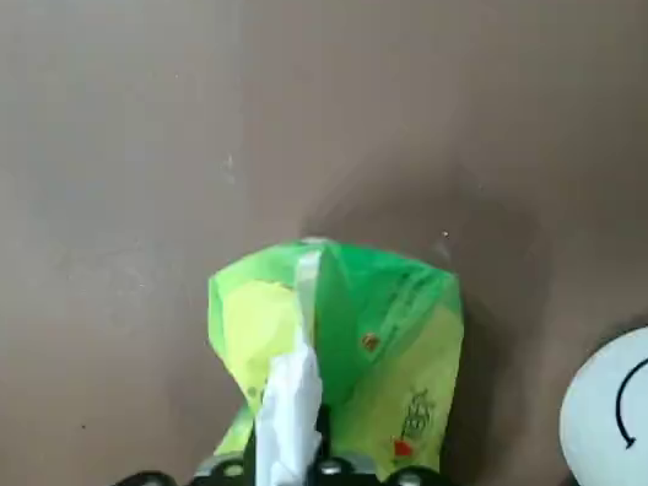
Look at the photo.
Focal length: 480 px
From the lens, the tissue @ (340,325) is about 137 millimeters away.
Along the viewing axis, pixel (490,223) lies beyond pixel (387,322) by 42 millimeters.
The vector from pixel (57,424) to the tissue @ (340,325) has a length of 177 millimeters.
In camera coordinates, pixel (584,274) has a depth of 186 millimeters.
